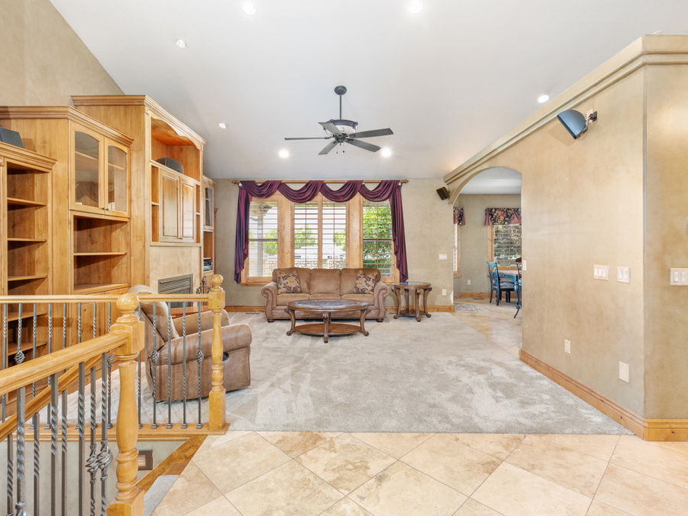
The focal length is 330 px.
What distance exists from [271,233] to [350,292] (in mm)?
2076

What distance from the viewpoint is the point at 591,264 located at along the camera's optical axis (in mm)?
2698

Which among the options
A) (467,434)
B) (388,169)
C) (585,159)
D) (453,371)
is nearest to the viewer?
(467,434)

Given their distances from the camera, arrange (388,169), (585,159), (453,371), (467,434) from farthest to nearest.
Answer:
(388,169) > (453,371) > (585,159) > (467,434)

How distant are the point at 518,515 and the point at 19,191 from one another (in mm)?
4305

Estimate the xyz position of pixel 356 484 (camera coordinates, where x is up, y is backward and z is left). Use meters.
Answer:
(-1.22, -1.77, -0.07)

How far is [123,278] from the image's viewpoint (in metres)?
3.61

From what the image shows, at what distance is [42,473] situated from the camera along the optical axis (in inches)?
88.7

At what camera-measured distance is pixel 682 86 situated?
2.23m

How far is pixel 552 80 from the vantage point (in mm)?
4129

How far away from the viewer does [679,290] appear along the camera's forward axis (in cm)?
224

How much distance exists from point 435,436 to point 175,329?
89.7 inches

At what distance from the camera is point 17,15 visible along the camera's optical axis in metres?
2.99

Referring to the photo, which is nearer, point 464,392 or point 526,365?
point 464,392

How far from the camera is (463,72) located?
4121 millimetres

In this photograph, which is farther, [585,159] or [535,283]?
[535,283]

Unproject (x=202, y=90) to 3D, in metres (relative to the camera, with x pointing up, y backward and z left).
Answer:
(2.28, -4.41, 1.93)

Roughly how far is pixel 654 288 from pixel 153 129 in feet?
17.5

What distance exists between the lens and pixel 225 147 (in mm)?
5671

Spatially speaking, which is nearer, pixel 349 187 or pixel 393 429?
pixel 393 429

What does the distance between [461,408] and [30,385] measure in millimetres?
3722

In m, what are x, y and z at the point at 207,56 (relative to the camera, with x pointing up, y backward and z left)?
(2.42, -3.89, 1.64)

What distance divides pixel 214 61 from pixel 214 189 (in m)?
3.02
